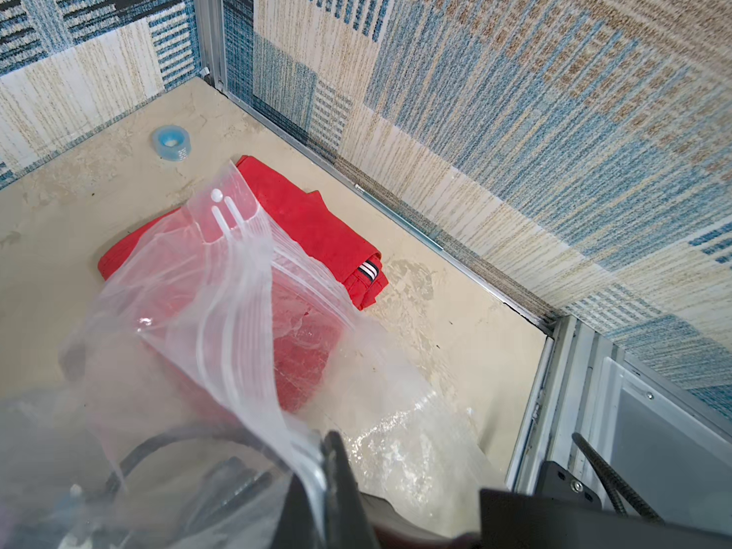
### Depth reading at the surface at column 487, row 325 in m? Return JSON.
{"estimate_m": 0.511}

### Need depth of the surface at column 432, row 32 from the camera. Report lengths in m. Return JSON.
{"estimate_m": 0.381}

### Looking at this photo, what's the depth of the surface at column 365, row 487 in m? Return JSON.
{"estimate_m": 0.296}

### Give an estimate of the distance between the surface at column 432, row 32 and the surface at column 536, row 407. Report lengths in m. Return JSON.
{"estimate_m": 0.461}

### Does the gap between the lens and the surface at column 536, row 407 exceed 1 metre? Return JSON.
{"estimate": false}

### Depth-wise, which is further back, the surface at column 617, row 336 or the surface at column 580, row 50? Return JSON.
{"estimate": "surface at column 617, row 336"}

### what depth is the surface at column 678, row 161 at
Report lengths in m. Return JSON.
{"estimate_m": 0.353}

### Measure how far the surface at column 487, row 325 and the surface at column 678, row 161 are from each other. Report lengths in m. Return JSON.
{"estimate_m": 0.263}

